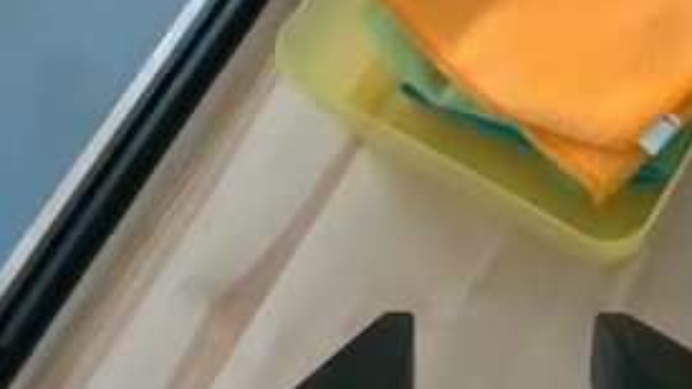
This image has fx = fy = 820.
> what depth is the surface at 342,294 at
40.1 cm
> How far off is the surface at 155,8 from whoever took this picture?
166.1 cm
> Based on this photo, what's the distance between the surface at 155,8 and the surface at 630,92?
146.2 cm
